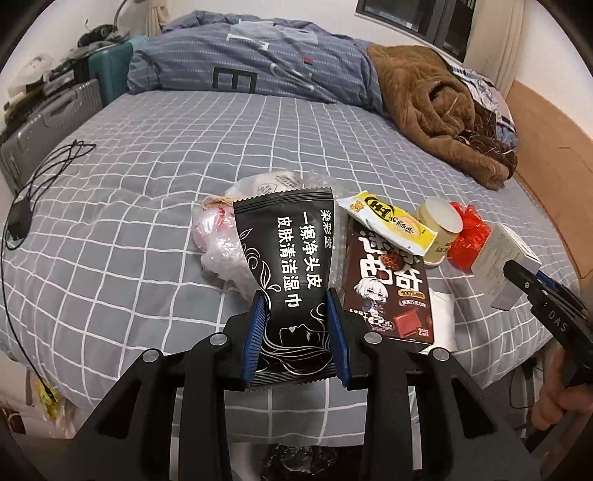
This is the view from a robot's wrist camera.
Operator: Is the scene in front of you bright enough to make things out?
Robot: Yes, the scene is well lit and the objects are easy to make out.
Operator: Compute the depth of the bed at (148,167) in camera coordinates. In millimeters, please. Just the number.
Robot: 308
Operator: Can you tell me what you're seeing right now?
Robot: I see a bed with a grey and white grid-patterned sheet, rumpled bedding at the far end, and a cluster of packaged items near the front edge, with a black packet between my gripper's fingers.
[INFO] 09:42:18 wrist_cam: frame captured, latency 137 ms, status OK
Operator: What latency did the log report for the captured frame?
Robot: 137 ms
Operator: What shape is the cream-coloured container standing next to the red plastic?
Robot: It is a short cylinder.
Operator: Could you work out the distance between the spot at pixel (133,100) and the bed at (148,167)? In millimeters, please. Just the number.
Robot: 555
